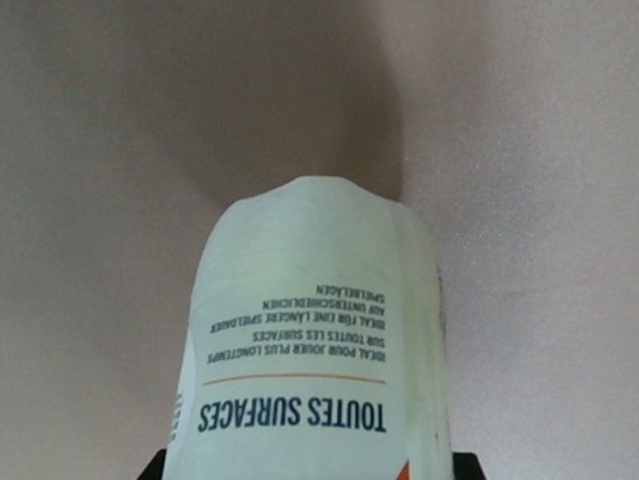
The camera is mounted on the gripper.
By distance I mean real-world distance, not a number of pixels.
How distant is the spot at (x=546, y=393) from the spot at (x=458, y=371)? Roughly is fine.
~4 centimeters
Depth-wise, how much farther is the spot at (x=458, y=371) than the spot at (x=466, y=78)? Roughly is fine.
~7 centimeters
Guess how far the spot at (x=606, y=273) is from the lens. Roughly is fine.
~22 centimeters
